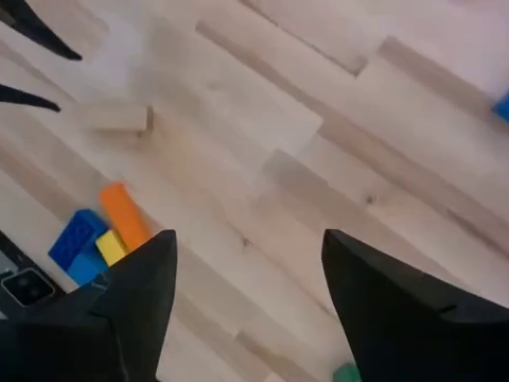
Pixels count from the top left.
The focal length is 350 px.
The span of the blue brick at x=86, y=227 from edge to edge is 3.6 cm.
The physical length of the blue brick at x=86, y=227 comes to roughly 6.7 cm.
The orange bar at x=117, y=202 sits 35.6 cm from the camera.
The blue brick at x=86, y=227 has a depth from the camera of 35.8 cm.
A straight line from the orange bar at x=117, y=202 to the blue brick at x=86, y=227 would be 4.3 cm long.
